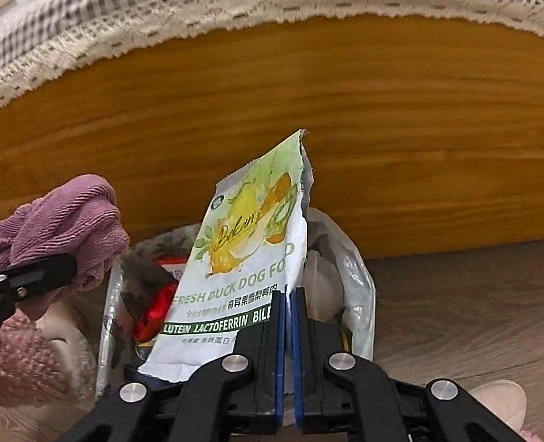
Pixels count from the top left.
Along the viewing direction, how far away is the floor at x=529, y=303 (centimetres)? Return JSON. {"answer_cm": 40.0}
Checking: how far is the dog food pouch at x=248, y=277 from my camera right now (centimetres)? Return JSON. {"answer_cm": 16.9}
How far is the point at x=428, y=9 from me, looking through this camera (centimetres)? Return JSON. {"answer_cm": 16.0}
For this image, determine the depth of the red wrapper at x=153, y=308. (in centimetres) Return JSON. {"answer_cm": 35.3}
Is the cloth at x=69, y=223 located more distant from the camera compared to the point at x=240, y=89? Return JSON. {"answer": false}
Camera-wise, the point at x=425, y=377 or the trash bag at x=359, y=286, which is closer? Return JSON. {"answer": "trash bag at x=359, y=286"}
